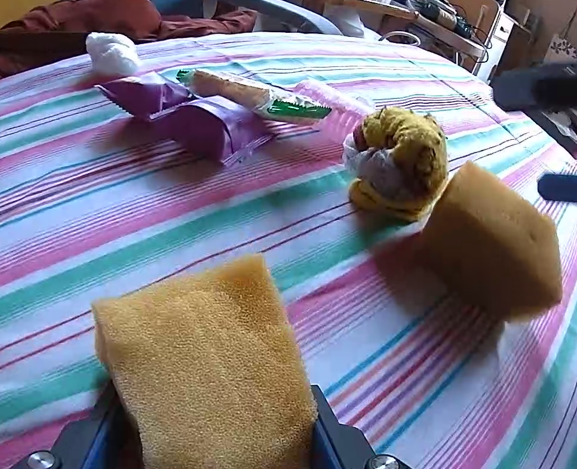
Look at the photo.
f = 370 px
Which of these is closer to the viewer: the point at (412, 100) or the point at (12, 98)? point at (12, 98)
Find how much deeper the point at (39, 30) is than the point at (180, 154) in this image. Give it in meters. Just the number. 0.135
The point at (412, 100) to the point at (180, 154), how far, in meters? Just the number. 0.291
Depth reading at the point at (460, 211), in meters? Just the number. 0.162
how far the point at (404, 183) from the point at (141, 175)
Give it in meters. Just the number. 0.140
